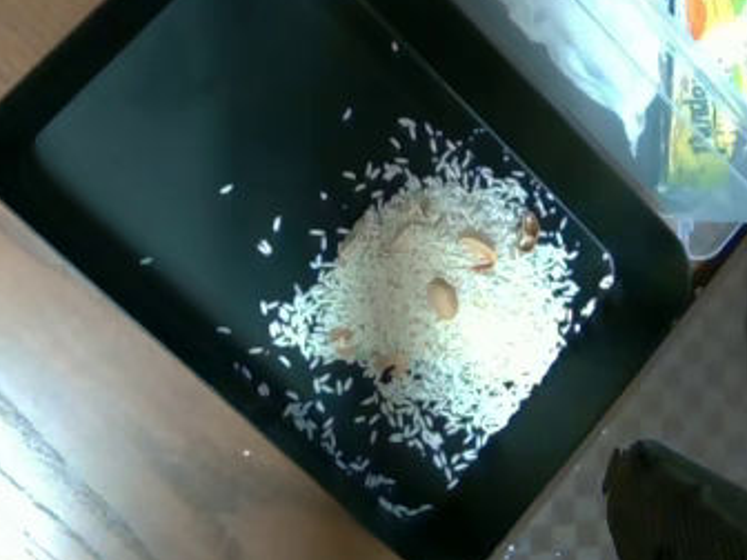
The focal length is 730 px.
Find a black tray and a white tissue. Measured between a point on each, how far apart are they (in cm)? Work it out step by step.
Black tray: at (281, 25), depth ~ 33.2 cm
White tissue: at (574, 12), depth ~ 31.1 cm
Difference across the image ~ 12.7 cm
Depth difference = 33.2 - 31.1 = 2.1 cm
Straight-line distance = sqrt(difference across the image**2 + depth difference**2) = sqrt(12.7**2 + 2.1**2) = 12.9 cm
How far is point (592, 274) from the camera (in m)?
0.359
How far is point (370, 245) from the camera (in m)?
0.335
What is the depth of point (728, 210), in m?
0.324
